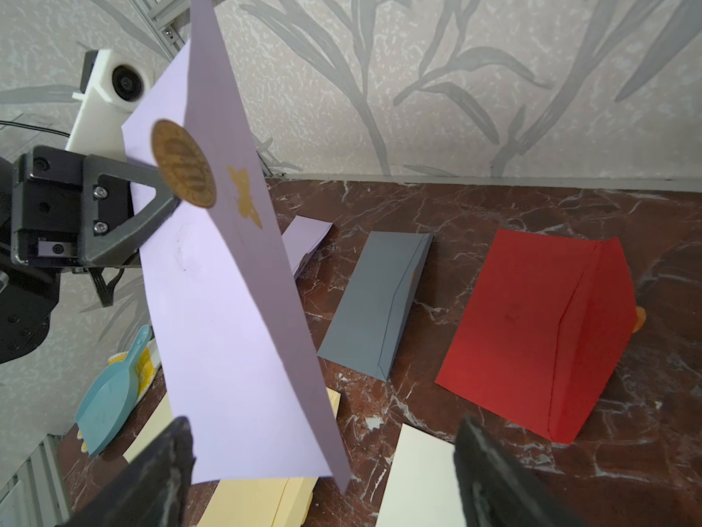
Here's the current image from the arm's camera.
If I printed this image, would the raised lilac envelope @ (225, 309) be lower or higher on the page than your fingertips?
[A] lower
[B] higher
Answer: [B]
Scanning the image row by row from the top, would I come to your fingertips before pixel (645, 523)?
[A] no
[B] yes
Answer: [B]
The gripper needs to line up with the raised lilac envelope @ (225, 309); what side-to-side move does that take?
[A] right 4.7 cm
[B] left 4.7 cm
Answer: [B]
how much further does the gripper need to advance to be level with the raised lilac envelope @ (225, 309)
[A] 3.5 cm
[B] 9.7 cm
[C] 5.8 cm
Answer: [C]
